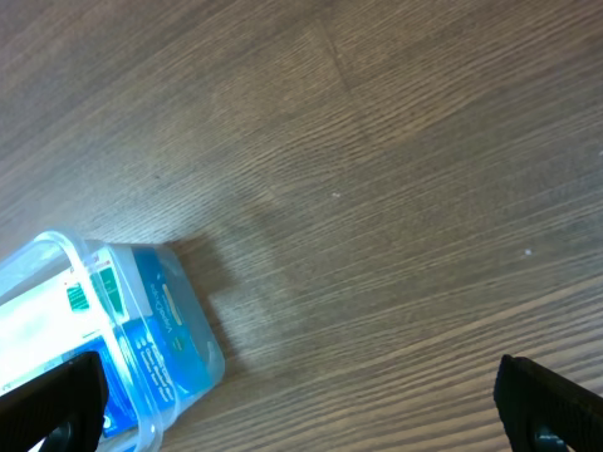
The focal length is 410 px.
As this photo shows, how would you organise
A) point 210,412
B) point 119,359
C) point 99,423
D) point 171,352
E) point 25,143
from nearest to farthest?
1. point 99,423
2. point 119,359
3. point 171,352
4. point 210,412
5. point 25,143

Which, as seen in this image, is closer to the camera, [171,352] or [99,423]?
[99,423]

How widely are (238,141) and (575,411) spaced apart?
0.262m

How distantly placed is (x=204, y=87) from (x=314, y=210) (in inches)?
4.96

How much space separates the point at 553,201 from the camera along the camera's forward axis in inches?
9.12

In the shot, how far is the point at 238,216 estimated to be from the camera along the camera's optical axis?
0.294 m

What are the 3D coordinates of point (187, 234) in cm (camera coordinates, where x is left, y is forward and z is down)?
(8.5, 30.7, 0.6)

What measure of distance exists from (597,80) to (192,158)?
0.264 meters

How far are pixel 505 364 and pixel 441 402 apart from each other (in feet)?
0.592

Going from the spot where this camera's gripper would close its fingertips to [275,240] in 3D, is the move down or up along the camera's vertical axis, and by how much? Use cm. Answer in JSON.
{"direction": "up", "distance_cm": 2.4}

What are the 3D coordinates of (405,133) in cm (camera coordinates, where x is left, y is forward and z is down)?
(-6.6, 25.8, -5.9)

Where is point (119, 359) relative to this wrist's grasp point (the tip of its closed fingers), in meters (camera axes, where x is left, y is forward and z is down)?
(0.097, 0.120, 0.036)

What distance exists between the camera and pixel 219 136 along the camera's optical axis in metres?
0.300

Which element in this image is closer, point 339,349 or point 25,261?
point 25,261

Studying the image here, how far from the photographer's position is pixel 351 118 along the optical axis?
269 mm

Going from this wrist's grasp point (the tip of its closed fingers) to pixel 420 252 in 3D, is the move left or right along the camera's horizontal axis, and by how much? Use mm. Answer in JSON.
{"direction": "right", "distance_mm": 73}

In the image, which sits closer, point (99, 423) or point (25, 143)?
point (99, 423)

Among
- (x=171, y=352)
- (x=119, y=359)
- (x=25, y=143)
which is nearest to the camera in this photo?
(x=119, y=359)

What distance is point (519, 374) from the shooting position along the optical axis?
0.085 m

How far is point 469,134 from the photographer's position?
24.6cm

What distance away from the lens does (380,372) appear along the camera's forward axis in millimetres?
263

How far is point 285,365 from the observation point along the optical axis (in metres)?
0.283

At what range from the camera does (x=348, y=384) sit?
0.882ft

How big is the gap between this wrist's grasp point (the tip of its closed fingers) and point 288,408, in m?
0.209

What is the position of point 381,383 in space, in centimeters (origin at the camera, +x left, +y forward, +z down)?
(-5.2, 26.2, 10.2)

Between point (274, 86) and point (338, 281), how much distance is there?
14.3 cm

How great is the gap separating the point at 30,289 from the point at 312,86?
239mm
